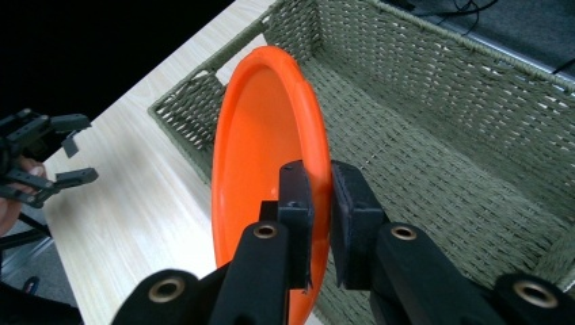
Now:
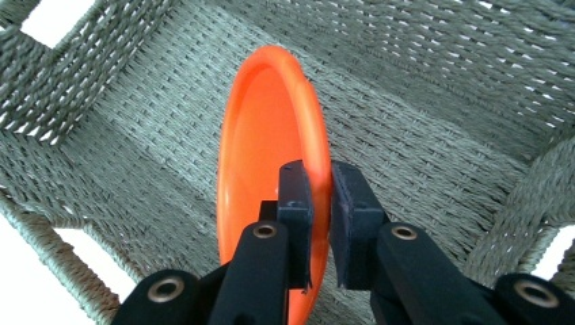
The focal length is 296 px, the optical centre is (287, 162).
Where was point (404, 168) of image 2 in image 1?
[467, 211]
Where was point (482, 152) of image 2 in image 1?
[532, 208]
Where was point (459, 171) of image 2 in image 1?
[511, 219]
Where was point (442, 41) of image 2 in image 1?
[508, 123]
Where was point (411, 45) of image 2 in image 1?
[482, 121]
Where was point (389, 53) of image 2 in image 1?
[463, 124]
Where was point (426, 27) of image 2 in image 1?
[496, 112]
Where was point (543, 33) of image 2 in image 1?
out of view
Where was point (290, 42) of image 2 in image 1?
[385, 104]
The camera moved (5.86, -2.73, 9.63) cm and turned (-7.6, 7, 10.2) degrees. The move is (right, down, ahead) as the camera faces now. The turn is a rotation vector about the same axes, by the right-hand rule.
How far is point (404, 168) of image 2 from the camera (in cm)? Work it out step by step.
Same point in image 1: (467, 211)
Lens distortion: small
With the camera's turn undone = (467, 211) rotated by (7.6, -7, -10.2) degrees = (422, 142)
Parallax in y = 142 - 168 = -26 px
Pixels from centre = 142 - 162 = -20 px
Depth = (focal length * move down - pixels from centre * move ahead) / parallax = (296 * (-2.73) - (-20) * 9.63) / (-26) = (-808.08 - (-192.6)) / (-26) = -615.48 / (-26) = 23.7 cm
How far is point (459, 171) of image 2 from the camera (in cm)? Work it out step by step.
Same point in image 1: (511, 219)
Lens distortion: small
With the camera's turn undone = (511, 219) rotated by (7.6, -7, -10.2) degrees = (460, 143)
Parallax in y = 143 - 171 = -28 px
Pixels from centre = 143 - 162 = -19 px
Depth = (focal length * move down - pixels from centre * move ahead) / parallax = (296 * (-2.73) - (-19) * 9.63) / (-28) = (-808.08 - (-182.97)) / (-28) = -625.11 / (-28) = 22.3 cm
